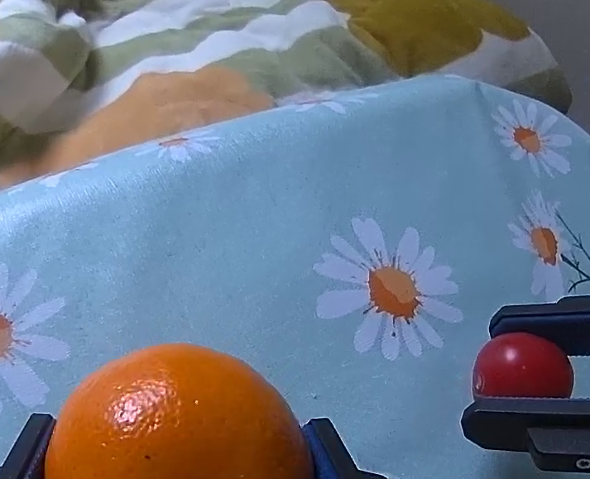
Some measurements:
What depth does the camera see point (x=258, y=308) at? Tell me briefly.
174 mm, roughly.

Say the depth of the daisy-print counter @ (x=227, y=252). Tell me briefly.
184 mm from the camera.

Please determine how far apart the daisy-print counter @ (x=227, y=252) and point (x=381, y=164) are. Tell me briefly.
Somewhere around 88 mm.

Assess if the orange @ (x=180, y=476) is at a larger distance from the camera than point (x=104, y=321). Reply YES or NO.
NO

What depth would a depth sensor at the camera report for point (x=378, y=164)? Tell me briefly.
Roughly 229 mm from the viewpoint.

